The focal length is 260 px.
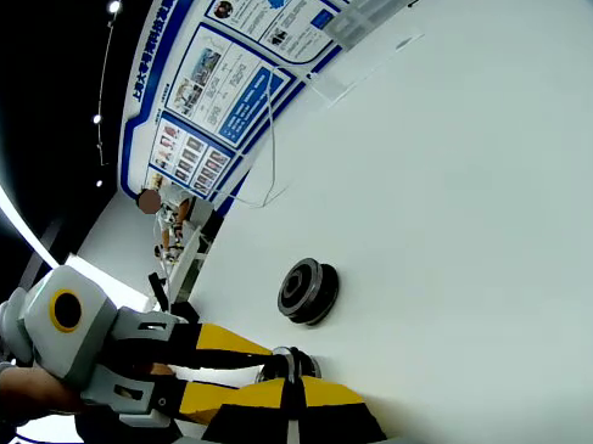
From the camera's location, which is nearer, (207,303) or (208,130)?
(207,303)

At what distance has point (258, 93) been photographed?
7.367ft

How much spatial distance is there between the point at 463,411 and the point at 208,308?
0.411 metres

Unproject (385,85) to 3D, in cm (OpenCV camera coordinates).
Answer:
(11.8, -18.8, 29.9)

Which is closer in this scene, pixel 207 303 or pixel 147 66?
pixel 207 303

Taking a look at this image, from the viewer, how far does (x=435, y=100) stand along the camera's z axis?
18.1cm

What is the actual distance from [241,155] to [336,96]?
2617 millimetres

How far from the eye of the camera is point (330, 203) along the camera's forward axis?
0.236m

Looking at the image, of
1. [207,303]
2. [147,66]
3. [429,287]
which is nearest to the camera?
[429,287]

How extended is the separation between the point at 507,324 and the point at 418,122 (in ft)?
0.565

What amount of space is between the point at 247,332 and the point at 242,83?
8.108 feet

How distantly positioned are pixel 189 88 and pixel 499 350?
2.906 meters

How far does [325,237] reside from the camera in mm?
208

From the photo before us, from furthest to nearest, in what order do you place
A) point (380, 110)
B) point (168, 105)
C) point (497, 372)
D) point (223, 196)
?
point (223, 196)
point (168, 105)
point (380, 110)
point (497, 372)

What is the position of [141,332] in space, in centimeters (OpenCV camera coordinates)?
(-10.6, 7.2, 14.1)

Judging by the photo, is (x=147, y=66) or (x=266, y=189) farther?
(x=147, y=66)

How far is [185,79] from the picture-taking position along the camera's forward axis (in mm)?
2194

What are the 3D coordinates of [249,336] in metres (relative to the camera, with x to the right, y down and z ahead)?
(-0.045, 0.106, 0.222)

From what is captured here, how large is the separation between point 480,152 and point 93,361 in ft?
0.871

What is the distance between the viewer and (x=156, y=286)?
406 mm

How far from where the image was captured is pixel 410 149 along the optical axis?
17.6 cm

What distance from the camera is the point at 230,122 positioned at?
2.565 m

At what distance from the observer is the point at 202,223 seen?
2367 millimetres
